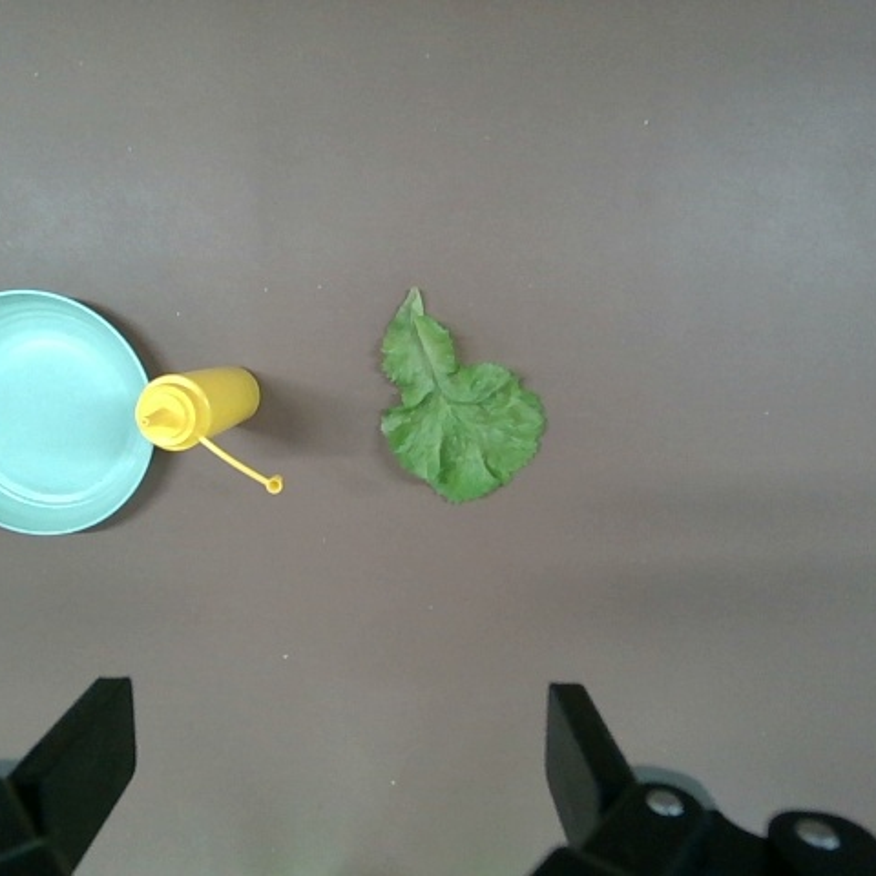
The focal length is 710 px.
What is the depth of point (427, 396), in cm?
56.3
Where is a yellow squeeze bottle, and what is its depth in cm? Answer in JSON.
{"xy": [183, 409], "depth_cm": 42.7}
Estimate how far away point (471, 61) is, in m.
0.526
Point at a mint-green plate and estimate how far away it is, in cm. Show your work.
Pixel: (30, 384)
Edges: (32, 291), (32, 533)
Size in pixels = 533 - 291 = 242 px
Actual size: about 19.7 cm
Distance = focal length * actual size / size in pixels = 710 * 19.7 / 242 = 57.8 cm
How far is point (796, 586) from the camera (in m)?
0.580
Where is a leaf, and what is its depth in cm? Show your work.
Pixel: (464, 429)
Edges: (382, 352), (515, 471)
Size in pixels = sqrt((515 - 382)^2 + (471 - 352)^2) = 178 px
Actual size: about 14.4 cm
Distance = focal length * actual size / size in pixels = 710 * 14.4 / 178 = 57.4 cm
